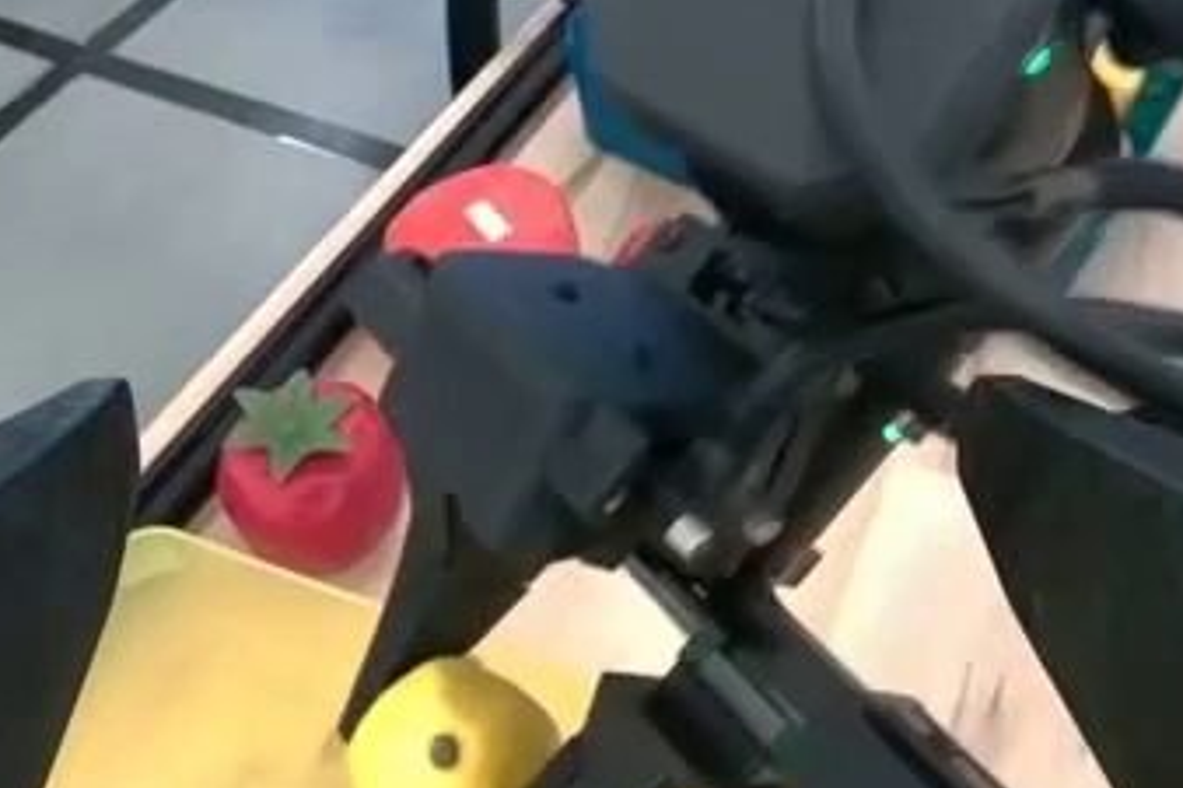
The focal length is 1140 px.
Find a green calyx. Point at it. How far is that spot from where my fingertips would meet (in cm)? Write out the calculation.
Where the fingertips would meet: at (550, 437), depth ≈ 11.0 cm
Green calyx: at (288, 425), depth ≈ 39.2 cm
Ahead = object depth − fingertip depth = 39.2 − 11.0 = 28.2 cm
Right of the fingertips ≈ -6.4 cm
Down from the fingertips ≈ 4.5 cm
Straight-line distance = √(ahead² + right² + down²) = √(28.2² + (-6.4)² + 4.5²) = 29.3 cm
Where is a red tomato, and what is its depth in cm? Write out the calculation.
Pixel: (491, 208)
Edge pixels: (399, 213), (567, 209)
Apparent size = √((567 − 399)² + (213 − 209)²) = 168 px
Actual size ≈ 6.9 cm
Depth = focal length × actual size / apparent size = 1140 × 6.9 / 168 = 46.8 cm
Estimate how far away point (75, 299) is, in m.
1.701
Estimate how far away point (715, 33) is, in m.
0.157
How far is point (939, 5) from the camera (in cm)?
14.7
